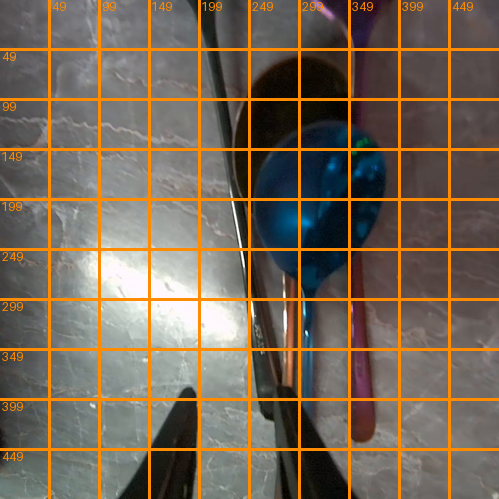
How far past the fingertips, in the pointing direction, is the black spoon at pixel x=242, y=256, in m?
0.041
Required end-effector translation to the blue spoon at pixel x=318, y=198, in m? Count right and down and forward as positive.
[0.022, -0.063, 0.012]
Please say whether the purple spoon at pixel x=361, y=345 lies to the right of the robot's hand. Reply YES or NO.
YES
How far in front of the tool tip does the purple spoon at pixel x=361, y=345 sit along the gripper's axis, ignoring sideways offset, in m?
0.029
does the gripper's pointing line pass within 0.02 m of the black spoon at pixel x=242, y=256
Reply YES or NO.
NO
